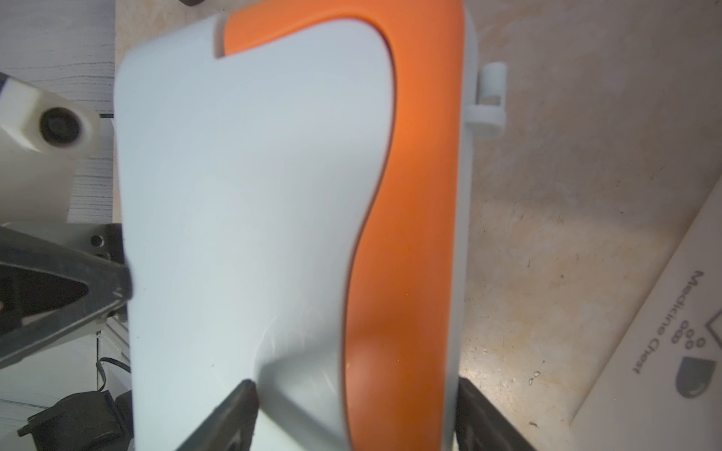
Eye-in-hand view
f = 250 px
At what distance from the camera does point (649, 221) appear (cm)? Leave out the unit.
15.4
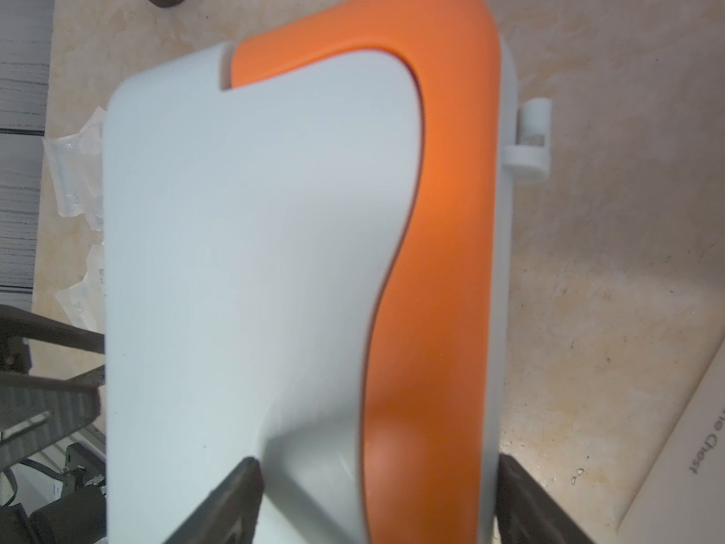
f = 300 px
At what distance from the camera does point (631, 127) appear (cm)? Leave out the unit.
17.0
